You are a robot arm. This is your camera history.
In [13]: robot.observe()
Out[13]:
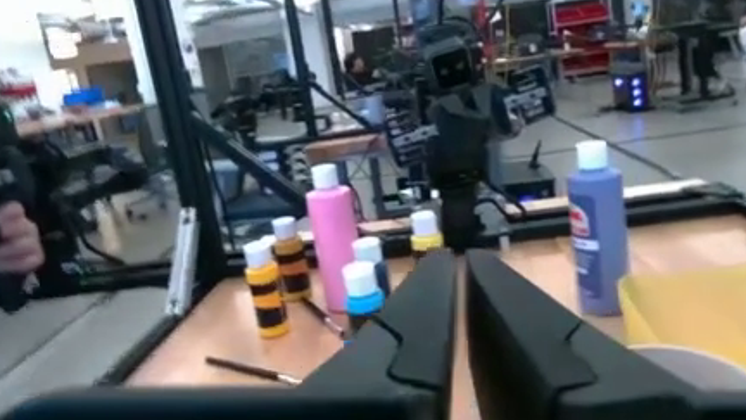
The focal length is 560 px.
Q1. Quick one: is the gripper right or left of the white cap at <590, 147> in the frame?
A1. left

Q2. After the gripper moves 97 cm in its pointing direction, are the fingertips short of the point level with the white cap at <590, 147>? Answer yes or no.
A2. No.

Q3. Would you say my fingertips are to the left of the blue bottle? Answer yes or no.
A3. Yes.

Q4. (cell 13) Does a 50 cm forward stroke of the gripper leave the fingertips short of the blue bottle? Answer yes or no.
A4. No.

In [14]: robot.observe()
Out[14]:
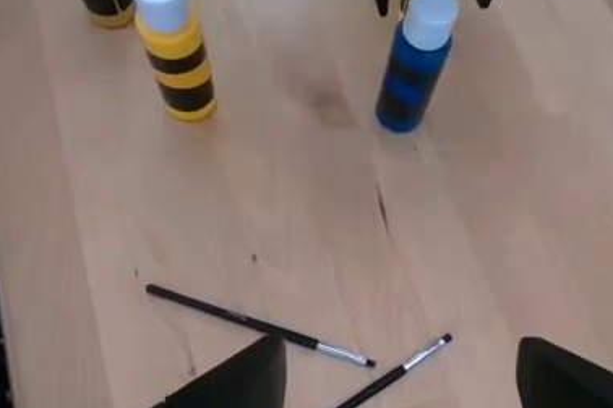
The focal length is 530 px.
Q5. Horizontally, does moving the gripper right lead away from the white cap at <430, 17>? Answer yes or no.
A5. No.

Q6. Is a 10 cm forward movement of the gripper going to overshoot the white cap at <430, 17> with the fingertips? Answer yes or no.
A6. No.

